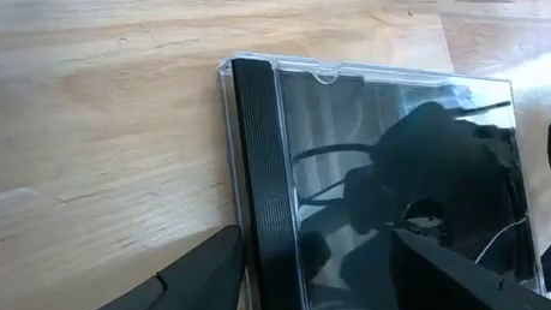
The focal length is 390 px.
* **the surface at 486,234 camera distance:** 173 mm
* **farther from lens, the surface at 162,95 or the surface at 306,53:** The surface at 306,53
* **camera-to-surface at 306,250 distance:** 111 mm
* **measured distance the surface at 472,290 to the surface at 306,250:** 52 mm
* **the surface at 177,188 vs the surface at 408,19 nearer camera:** The surface at 177,188
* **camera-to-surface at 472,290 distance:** 67 mm
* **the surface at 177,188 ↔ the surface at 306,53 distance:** 62 mm
